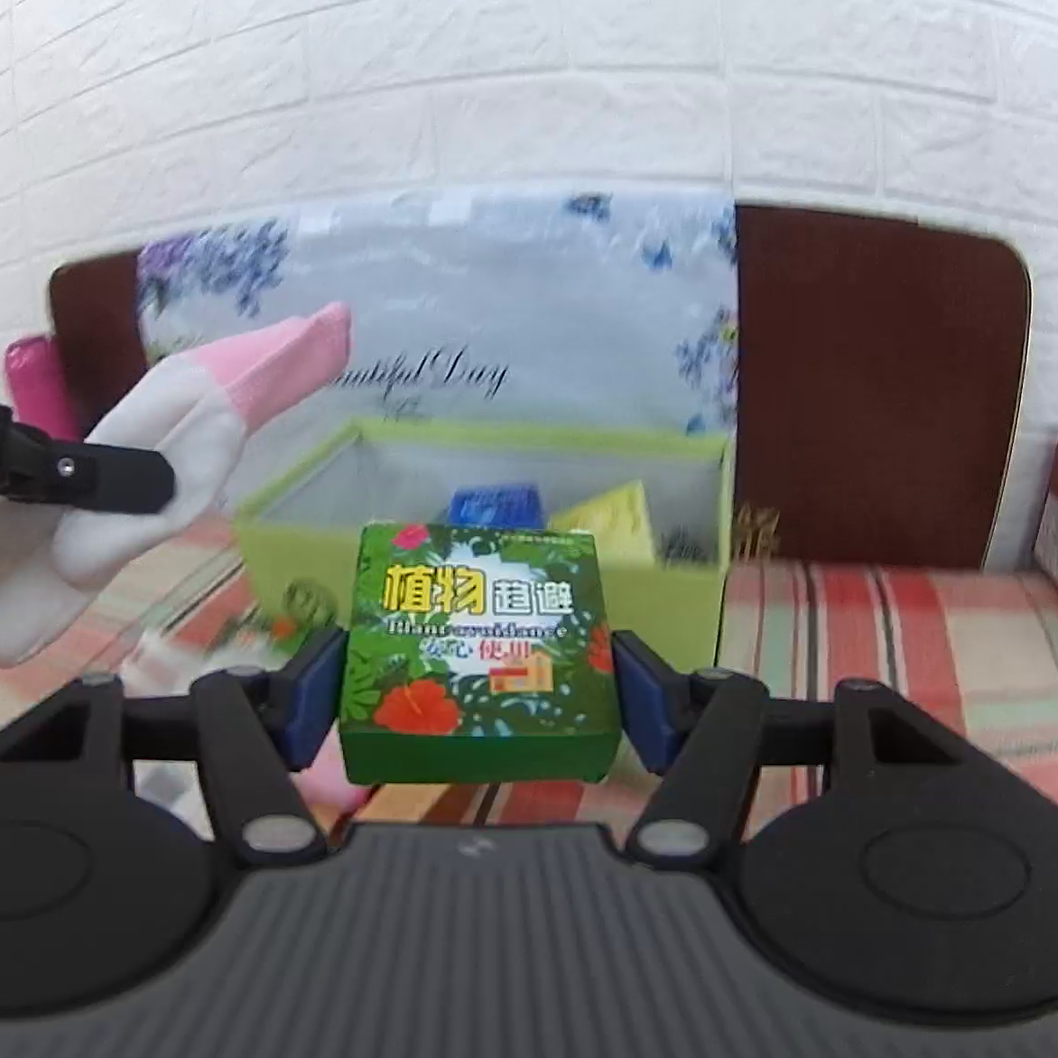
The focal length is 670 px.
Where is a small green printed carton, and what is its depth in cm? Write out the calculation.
Location: (480, 657)
Opposite edges: (348, 654), (610, 654)
Span in pixels = 610 − 348 = 262 px
True span ≈ 5.2 cm
Depth = focal length × true span ÷ span in pixels = 670 × 5.2 ÷ 262 = 13.3 cm
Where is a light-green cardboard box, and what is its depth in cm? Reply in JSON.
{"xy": [385, 469], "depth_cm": 51.8}
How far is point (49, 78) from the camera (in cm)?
50.1
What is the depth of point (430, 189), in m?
0.448
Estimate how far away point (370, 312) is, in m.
0.474
